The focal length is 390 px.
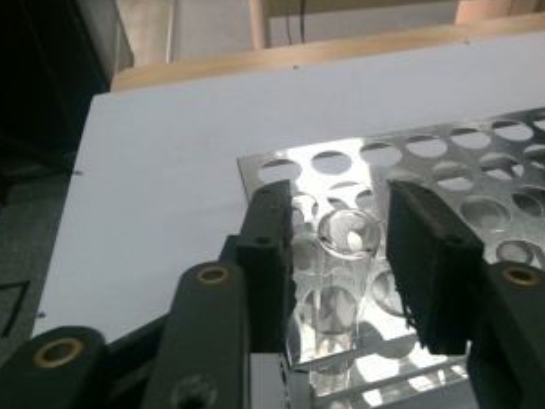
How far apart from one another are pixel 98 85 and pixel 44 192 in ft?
1.324

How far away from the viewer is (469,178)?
16.0cm

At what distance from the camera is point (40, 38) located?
45.66 inches

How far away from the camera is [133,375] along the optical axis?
0.065m

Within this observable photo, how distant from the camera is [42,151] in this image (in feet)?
4.318

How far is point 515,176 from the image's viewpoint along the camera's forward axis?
0.159 m

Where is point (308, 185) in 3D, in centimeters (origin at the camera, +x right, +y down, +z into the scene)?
(1.5, -0.8, 16.5)

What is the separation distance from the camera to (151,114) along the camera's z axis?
36.1 cm

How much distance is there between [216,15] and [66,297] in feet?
8.727

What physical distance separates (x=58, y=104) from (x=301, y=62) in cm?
106.6

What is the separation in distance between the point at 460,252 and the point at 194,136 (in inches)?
11.16

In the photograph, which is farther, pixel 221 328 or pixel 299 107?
pixel 299 107

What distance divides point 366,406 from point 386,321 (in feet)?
0.190

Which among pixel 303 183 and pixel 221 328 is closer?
pixel 221 328

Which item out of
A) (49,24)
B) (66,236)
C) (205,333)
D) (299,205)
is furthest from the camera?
(49,24)

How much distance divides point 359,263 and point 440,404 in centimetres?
11.9

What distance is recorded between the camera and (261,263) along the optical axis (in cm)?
7.8

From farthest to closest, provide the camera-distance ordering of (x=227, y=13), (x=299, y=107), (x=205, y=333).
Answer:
(x=227, y=13)
(x=299, y=107)
(x=205, y=333)

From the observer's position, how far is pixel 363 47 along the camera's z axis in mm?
473

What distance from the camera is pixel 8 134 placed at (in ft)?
4.161

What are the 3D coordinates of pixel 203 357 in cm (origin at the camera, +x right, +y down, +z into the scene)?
(-0.9, 2.1, 5.4)

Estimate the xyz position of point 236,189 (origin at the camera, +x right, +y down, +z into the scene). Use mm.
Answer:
(-25, -11, 278)

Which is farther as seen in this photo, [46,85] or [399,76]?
[46,85]
